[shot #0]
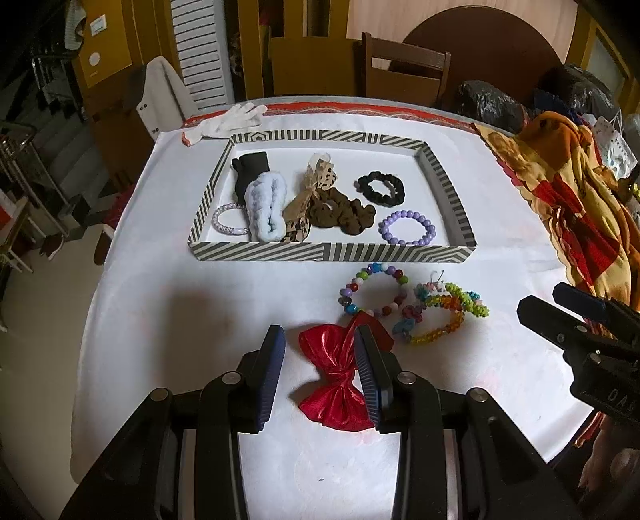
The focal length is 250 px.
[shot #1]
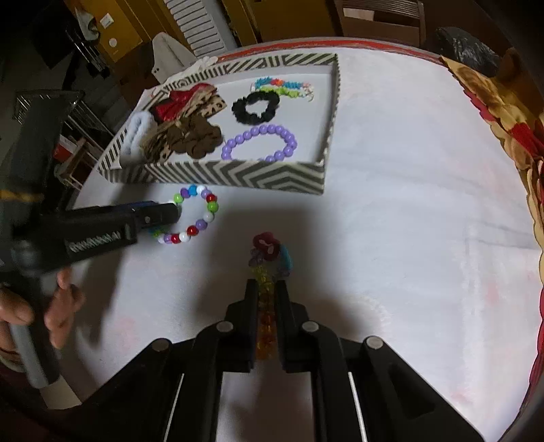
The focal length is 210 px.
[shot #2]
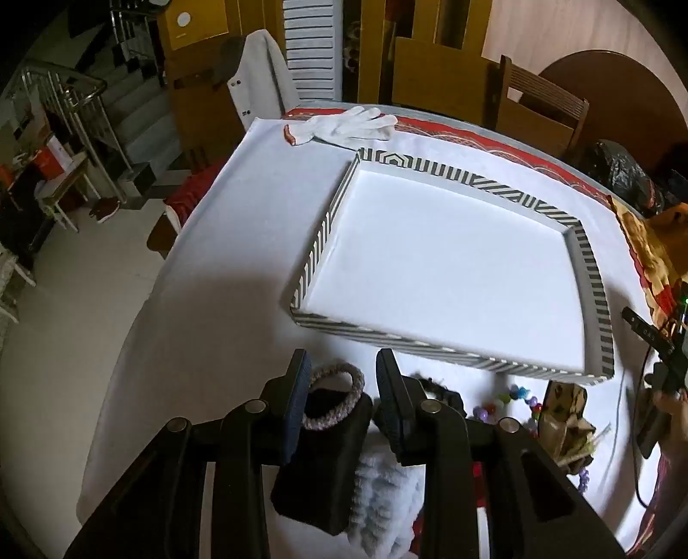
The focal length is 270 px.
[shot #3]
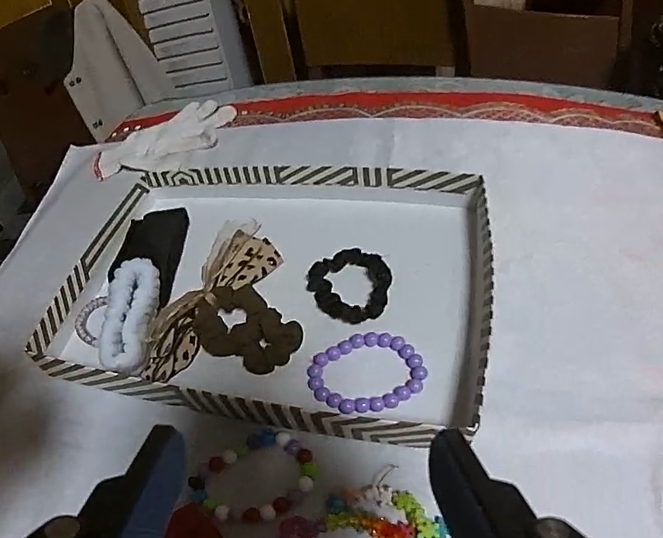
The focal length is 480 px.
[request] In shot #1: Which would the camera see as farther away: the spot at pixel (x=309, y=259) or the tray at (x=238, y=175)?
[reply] the tray at (x=238, y=175)
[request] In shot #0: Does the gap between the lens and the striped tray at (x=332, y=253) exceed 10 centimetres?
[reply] yep
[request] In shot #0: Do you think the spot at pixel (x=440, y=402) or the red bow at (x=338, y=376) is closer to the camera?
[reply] the spot at pixel (x=440, y=402)
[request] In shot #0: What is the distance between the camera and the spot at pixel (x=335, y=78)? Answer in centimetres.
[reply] roughly 77.0 centimetres
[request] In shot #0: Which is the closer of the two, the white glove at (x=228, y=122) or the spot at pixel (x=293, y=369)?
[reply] the spot at pixel (x=293, y=369)
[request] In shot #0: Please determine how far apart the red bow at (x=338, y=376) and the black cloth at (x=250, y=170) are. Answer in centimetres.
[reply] roughly 26.4 centimetres
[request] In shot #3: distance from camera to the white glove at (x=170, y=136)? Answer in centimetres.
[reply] roughly 56.5 centimetres
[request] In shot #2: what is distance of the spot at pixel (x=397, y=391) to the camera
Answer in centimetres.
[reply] roughly 8.5 centimetres
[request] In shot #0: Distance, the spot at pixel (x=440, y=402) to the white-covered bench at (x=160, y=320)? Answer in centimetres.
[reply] roughly 27.0 centimetres
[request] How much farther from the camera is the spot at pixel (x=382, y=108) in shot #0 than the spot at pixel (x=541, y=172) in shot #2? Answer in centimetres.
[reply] 12.8 centimetres
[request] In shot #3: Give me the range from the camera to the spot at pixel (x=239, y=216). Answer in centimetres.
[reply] roughly 43.3 centimetres
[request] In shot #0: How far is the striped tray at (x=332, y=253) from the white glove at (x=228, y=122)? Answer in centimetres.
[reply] roughly 39.1 centimetres
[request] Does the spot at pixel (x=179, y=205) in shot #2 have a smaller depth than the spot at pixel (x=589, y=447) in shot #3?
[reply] nope
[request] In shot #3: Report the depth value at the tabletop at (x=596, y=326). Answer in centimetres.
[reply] roughly 30.6 centimetres
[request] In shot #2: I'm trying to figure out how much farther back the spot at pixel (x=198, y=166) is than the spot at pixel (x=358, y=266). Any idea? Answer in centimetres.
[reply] roughly 64.1 centimetres
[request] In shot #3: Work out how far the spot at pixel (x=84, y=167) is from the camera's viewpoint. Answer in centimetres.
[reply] roughly 57.3 centimetres
